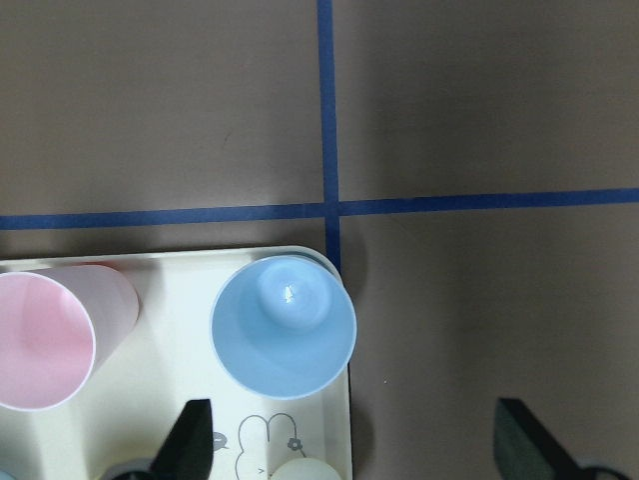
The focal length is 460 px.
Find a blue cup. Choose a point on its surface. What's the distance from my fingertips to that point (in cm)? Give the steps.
Where the fingertips would meet: at (357, 408), depth: about 16.0 cm
Blue cup: at (283, 317), depth: about 32.1 cm
Forward = object depth - fingertip depth = 32.1 - 16.0 = 16.1 cm
Right of the fingertips: about -3.9 cm
Down from the fingertips: about -0.5 cm
Total distance = sqrt(forward^2 + right^2 + down^2) = sqrt(16.1^2 + (-3.9)^2 + (-0.5)^2) = 16.6 cm
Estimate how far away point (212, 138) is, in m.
0.309
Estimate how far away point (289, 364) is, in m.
0.279
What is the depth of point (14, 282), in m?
0.260
